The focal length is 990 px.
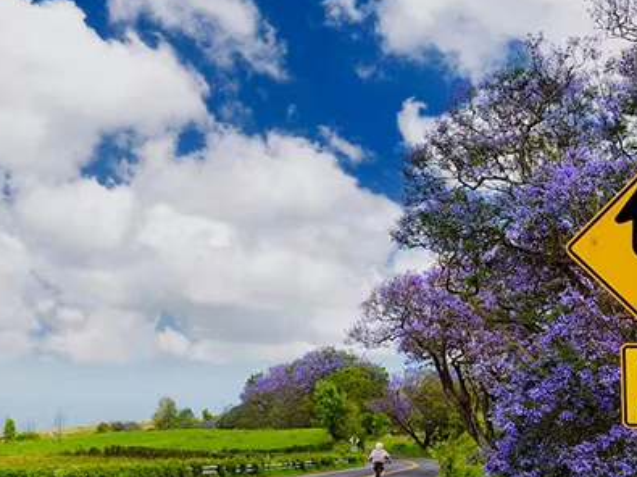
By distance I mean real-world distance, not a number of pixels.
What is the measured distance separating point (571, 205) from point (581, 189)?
305mm

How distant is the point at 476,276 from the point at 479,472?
9.05 m

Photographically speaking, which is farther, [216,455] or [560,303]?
[216,455]

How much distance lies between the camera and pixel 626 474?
11.3 m

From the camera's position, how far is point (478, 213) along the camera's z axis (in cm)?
1960

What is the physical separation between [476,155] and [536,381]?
8.49 metres

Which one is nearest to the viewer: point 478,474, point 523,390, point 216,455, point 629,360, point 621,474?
point 629,360

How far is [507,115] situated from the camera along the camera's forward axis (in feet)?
71.0

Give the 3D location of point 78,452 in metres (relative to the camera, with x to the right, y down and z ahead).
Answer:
(-17.27, 15.35, 69.58)

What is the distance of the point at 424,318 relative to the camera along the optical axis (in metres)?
33.7

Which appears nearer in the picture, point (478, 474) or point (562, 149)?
point (562, 149)

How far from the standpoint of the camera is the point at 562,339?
1336 centimetres

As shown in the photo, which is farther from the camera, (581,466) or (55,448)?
(55,448)

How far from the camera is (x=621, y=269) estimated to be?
295 inches

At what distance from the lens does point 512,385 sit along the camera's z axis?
48.2 feet

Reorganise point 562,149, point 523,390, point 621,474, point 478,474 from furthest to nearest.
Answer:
1. point 478,474
2. point 562,149
3. point 523,390
4. point 621,474

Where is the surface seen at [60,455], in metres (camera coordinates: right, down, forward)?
(-17.11, 14.38, 64.12)

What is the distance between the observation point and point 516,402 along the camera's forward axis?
1383 cm

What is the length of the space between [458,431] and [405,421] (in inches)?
628

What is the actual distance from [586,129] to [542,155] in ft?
4.44

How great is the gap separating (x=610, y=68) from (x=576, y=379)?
7.21 metres

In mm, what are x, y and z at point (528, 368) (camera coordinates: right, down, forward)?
(2948, 1844, 14127)

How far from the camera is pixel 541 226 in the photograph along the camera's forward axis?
1560 centimetres
